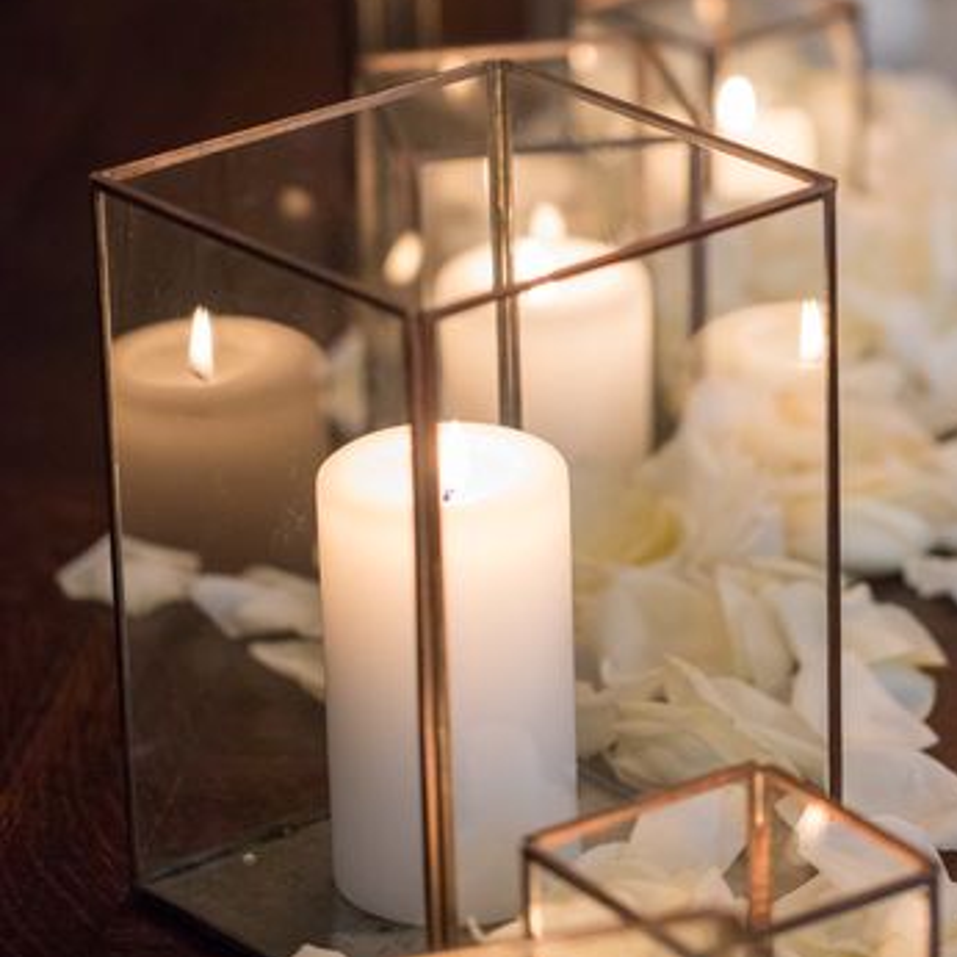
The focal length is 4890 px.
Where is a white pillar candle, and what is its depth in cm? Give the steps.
Location: (479, 659)
Edges: (419, 919), (452, 427)
Apparent size = sqrt((452 - 419)^2 + (919 - 427)^2) = 493 px
Physical size ≈ 13.9 cm
Depth = focal length * physical size / apparent size = 4890 * 13.9 / 493 = 137.9 cm
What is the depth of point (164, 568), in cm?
142.6
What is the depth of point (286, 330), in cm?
138.3
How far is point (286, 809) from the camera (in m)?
1.456
